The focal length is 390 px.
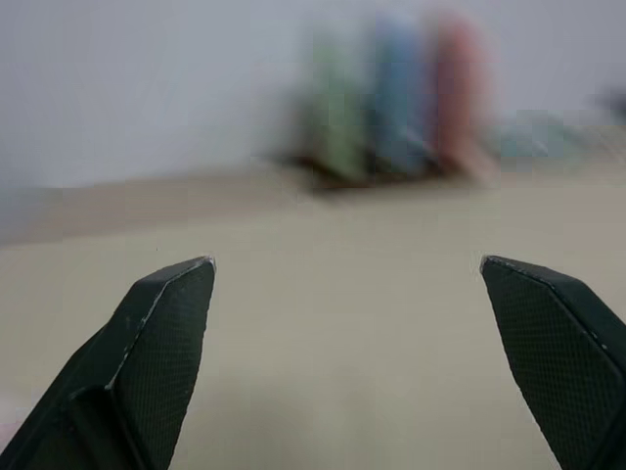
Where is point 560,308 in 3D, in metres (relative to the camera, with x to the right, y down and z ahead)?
(0.045, 0.013, 0.069)

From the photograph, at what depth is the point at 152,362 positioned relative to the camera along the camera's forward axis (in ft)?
0.215

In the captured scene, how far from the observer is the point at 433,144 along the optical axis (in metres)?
0.535

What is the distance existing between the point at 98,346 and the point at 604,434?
0.267 ft

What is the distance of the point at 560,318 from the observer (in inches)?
2.72

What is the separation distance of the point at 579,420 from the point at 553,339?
1.4cm

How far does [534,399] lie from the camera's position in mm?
78

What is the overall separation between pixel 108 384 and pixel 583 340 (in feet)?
0.246

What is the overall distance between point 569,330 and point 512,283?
2.1cm

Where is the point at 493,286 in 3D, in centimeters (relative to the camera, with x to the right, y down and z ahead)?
(4.5, 1.2, 9.6)

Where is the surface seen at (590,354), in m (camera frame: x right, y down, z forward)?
(0.045, 0.019, 0.062)

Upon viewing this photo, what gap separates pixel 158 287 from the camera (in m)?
0.073

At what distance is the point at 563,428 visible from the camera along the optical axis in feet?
0.224

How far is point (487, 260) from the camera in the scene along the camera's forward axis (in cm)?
9.9

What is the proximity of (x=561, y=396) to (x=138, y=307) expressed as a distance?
0.077 meters

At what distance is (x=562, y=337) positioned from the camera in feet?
0.224

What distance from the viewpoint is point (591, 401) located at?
0.062 metres
